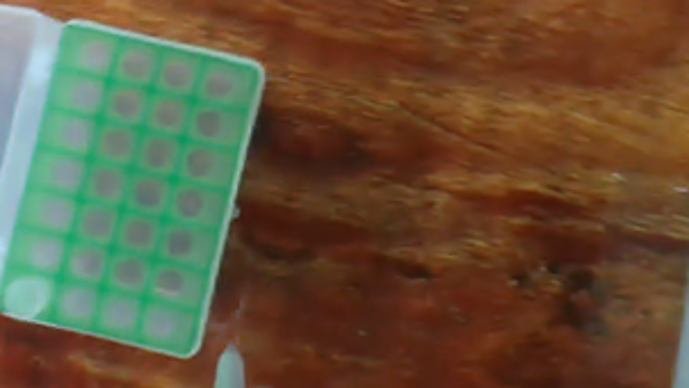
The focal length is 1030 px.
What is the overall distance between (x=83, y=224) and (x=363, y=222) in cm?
18.9

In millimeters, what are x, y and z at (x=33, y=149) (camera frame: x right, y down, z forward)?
(-129, -18, 418)

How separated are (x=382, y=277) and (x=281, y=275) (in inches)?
2.13

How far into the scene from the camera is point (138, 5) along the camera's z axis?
542mm

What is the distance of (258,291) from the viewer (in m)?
0.557

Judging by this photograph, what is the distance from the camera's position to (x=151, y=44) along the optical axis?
0.412m

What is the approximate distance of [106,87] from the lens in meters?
0.411

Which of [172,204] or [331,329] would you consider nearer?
[172,204]

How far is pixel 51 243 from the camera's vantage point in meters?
0.410

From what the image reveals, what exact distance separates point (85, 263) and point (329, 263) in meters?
0.177

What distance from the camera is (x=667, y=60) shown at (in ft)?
1.877

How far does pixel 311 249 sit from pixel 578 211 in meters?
0.145

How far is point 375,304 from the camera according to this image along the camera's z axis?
22.19 inches

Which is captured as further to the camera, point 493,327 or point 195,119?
point 493,327

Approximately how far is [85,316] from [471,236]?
0.764ft

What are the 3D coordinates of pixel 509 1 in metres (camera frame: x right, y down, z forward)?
(0.089, -0.104, 0.562)

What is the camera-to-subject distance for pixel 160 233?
416 mm

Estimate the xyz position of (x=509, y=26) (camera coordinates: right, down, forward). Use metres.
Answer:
(0.089, -0.091, 0.563)

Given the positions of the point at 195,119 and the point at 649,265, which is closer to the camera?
the point at 195,119

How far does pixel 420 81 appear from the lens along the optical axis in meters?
0.560

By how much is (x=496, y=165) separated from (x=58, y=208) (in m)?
0.252
